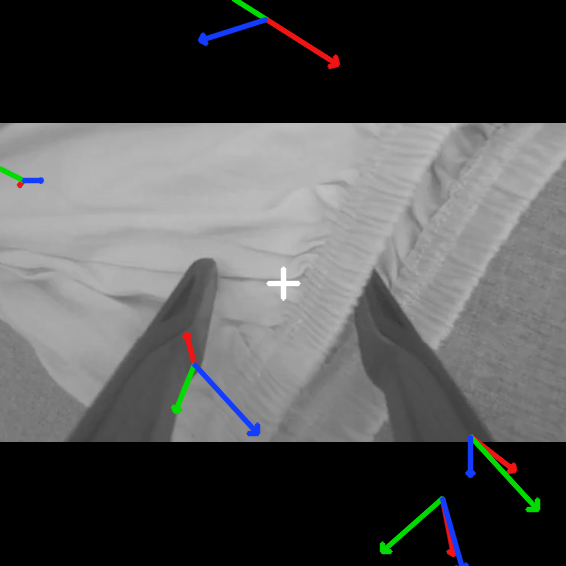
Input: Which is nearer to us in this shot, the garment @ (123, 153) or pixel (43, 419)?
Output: garment @ (123, 153)
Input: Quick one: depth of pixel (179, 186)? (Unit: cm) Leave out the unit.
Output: 12.6
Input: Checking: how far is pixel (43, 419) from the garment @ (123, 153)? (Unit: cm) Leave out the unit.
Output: 11.4
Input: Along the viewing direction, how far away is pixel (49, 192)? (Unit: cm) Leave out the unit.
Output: 14.0
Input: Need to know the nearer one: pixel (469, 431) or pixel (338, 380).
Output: pixel (469, 431)
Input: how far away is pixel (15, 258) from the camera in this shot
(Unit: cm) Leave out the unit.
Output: 14.6
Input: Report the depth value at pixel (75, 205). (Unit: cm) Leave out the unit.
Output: 13.8
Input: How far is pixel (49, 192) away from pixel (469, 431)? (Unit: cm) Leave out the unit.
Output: 15.5
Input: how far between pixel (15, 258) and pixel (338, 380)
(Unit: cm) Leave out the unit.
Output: 13.4
